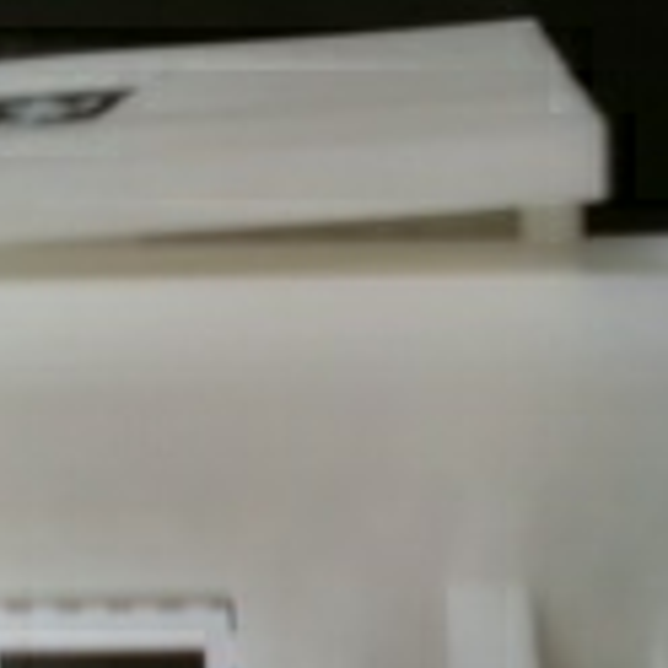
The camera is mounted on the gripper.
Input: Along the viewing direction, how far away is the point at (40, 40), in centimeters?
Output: 13.3 cm
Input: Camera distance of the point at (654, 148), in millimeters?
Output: 124 mm
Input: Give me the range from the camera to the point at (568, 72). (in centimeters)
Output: 12.4 cm
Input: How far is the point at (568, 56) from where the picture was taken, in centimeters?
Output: 12.4 cm
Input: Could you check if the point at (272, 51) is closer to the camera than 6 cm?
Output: Nope
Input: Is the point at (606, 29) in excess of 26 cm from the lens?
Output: Nope
